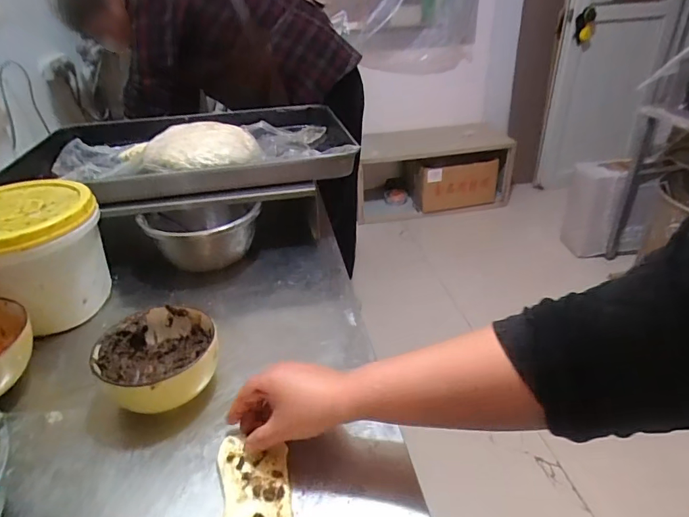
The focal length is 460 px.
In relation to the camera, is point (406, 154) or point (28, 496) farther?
point (406, 154)

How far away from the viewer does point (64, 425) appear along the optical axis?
0.50 metres

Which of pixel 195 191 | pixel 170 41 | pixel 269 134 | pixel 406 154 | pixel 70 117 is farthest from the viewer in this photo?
pixel 406 154

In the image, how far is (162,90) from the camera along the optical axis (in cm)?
147.0

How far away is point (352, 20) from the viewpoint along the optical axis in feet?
8.50

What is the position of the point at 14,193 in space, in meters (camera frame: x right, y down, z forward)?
(-0.464, -0.092, 0.646)

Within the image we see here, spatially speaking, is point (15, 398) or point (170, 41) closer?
point (15, 398)

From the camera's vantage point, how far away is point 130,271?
73.1cm

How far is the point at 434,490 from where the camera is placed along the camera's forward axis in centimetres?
133.1

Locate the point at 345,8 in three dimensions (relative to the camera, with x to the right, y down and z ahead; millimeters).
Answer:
(5, -1377, 2548)

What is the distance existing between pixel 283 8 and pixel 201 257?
0.85 m

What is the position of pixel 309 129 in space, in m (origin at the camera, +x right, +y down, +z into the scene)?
(-0.078, -0.285, 1.023)

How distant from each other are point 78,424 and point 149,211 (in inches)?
13.61

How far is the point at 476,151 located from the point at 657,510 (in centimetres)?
200.2

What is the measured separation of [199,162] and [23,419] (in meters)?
0.46

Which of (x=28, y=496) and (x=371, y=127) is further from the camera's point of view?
(x=371, y=127)

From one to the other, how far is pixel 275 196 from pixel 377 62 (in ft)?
6.75

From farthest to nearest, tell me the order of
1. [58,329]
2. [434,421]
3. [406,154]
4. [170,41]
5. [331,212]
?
[406,154] → [170,41] → [331,212] → [58,329] → [434,421]

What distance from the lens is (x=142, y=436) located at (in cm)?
47.9

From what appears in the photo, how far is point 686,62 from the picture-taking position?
1.79 m

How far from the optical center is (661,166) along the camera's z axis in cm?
211.6

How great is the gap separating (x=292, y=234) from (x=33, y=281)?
0.38 meters

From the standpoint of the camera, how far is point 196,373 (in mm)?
486
